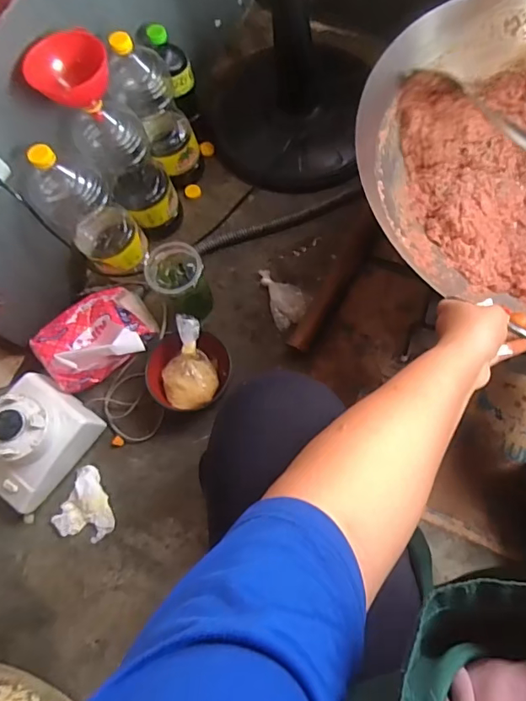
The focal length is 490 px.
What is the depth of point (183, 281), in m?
0.816
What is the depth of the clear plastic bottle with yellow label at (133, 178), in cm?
86.3
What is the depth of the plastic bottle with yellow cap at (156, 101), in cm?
87.7
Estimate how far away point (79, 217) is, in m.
0.751
